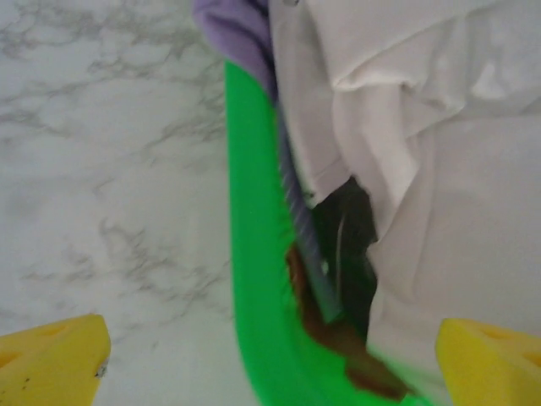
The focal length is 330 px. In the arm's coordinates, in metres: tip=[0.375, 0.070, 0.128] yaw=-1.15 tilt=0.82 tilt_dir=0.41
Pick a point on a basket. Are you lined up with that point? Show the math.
Basket: pixel (254, 254)
Where the gripper would land if lowered straight down: (272, 335)
Gap right in the picture: about -0.007 m
Gap up in the picture: about 0.027 m
Picture right, in the arm's axes = (cos(yaw), sin(yaw)) = (cos(-1.15), sin(-1.15)) = (0.408, -0.913)
Picture up, in the arm's axes = (-sin(yaw), cos(yaw)) = (0.913, 0.408)
Move = gap right * picture right + gap up * picture up = -0.007 * (0.408, -0.913) + 0.027 * (0.913, 0.408) = (0.022, 0.017) m
Target = tip + move = (0.375, 0.070) + (0.022, 0.017) = (0.397, 0.087) m
Distance to move = sqrt(0.022^2 + 0.017^2) = 0.028 m
Lined up (within 0.02 m)? 0.028 >= 0.02, so no
